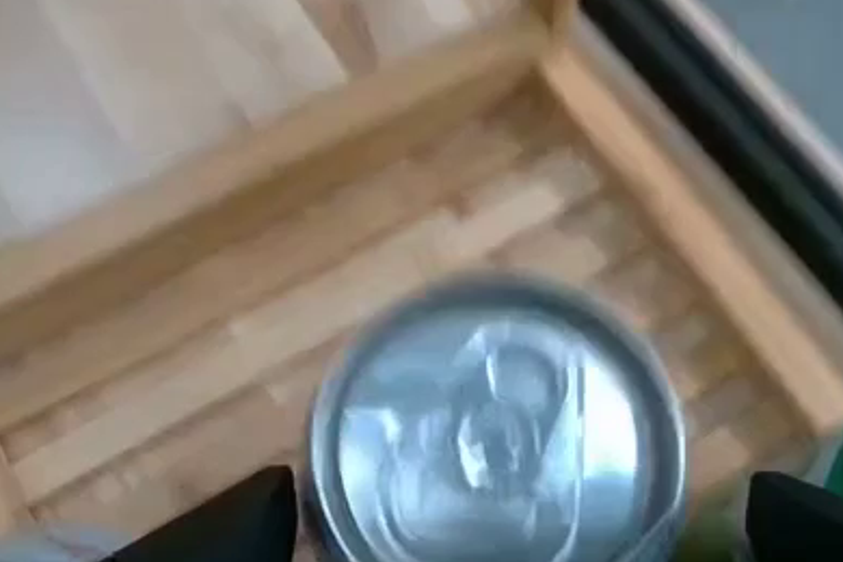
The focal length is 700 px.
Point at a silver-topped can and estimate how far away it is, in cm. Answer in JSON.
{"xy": [493, 474], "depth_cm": 10.3}
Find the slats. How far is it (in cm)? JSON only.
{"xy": [310, 269], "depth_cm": 24.0}
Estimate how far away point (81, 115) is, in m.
0.26
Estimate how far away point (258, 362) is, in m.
0.23
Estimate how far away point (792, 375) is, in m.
0.23
